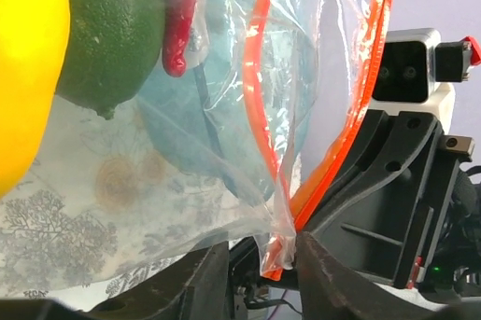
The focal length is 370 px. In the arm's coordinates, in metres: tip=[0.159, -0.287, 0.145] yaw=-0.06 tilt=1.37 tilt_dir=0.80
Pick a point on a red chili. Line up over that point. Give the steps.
Red chili: at (183, 0)
Going straight down, the gripper lands at: (28, 226)
Offset right in the picture ≈ -0.006 m, after correcting for the viewing angle (in raw pixels, the point is right of the landing spot)
Offset up in the picture ≈ 0.099 m
Picture right, in the arm's axes = (cos(yaw), sin(yaw)) = (cos(-0.06), sin(-0.06)) = (0.998, -0.060)
Picture up, in the arm's axes = (-sin(yaw), cos(yaw)) = (0.060, 0.998)
Move = offset right × picture right + offset up × picture up = -0.006 × (0.998, -0.060) + 0.099 × (0.060, 0.998) = (0.000, 0.099) m
New position = tip + move = (0.159, -0.287) + (0.000, 0.099) = (0.159, -0.188) m
Distance to move = √(0.000² + 0.099²) = 0.099 m
Lined up before moving (within 0.02 m)? 0.099 ≥ 0.02, so no
